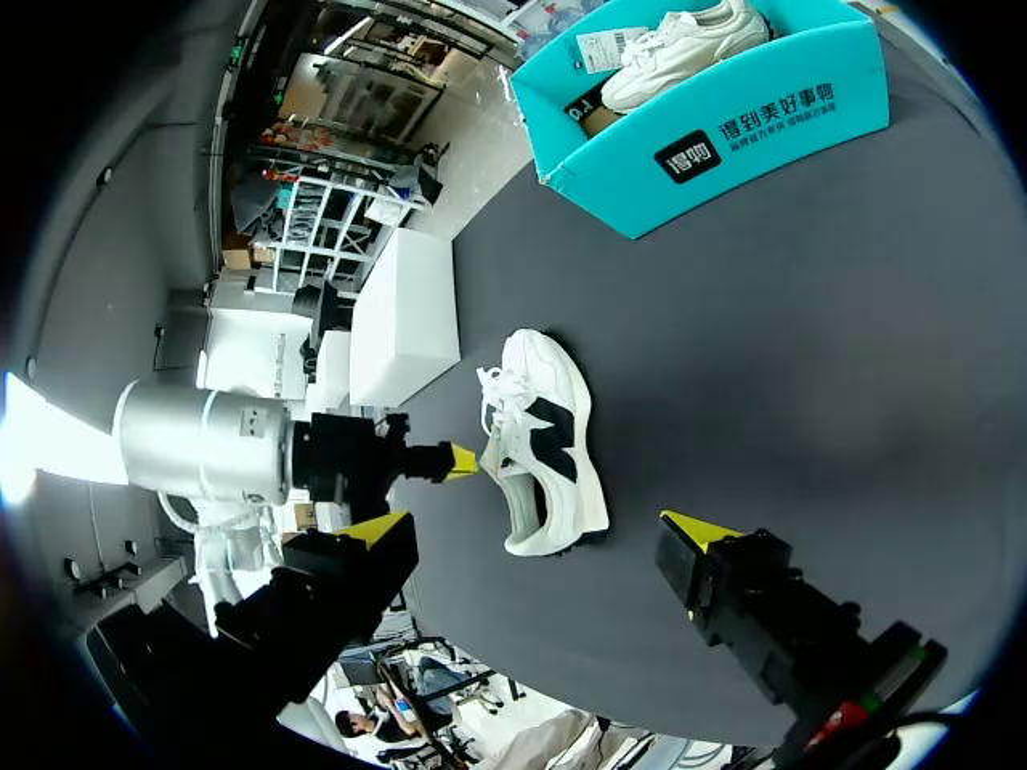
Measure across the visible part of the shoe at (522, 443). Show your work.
Physical span ≈ 12.0 cm
Edges: (485, 449), (585, 434)
Span in the image = √((585 - 485)² + (449 - 434)²) = 101 px
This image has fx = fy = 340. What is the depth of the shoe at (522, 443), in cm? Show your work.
Depth = focal length · physical span / span in the image = 340 · 12.0 / 101 = 40.4 cm
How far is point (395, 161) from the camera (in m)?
2.780
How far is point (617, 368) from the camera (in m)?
0.390
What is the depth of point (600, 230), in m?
0.410
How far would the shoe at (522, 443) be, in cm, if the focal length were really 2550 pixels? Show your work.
Depth = focal length · physical span / span in the image = 2550 · 12.0 / 101 = 303.0 cm
